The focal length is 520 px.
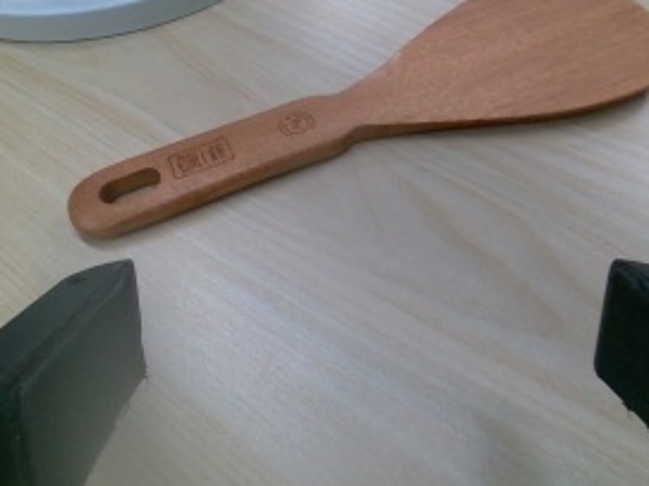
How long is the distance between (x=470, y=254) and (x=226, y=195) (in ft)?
0.257

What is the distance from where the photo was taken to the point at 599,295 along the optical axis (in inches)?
5.67

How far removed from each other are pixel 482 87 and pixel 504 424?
114mm

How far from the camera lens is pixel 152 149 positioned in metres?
0.170

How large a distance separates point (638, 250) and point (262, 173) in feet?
0.376

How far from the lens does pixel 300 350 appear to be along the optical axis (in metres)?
0.139

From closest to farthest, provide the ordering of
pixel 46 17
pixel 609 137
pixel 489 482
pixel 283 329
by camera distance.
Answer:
pixel 489 482 → pixel 283 329 → pixel 609 137 → pixel 46 17

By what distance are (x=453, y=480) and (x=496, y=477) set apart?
0.010 metres

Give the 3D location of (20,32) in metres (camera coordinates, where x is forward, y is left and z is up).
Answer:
(0.215, 0.127, 0.088)

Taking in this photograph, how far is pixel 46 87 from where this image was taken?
7.96 inches

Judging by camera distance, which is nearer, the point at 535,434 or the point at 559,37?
the point at 535,434

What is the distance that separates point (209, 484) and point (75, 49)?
18.2 centimetres

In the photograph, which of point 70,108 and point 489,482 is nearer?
point 489,482

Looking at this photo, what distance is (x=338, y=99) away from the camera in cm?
18.0

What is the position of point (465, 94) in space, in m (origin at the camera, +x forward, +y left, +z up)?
(0.180, -0.049, 0.051)

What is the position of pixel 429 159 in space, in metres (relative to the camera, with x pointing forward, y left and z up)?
(0.173, -0.035, 0.028)

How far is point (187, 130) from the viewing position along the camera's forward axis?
186mm

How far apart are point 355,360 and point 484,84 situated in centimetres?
10.9

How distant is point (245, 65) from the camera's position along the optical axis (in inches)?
7.99

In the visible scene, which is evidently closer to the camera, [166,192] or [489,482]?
[489,482]

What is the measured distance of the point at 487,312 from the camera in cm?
14.3

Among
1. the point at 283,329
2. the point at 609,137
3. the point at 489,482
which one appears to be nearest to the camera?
the point at 489,482

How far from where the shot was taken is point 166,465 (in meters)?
0.125
